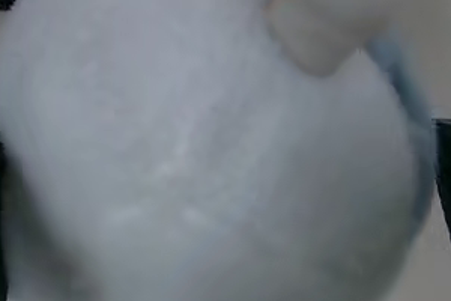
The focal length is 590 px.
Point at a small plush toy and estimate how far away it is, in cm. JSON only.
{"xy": [199, 185], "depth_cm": 7.2}
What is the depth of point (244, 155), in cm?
7.3
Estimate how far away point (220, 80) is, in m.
0.074
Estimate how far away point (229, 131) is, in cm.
7.3
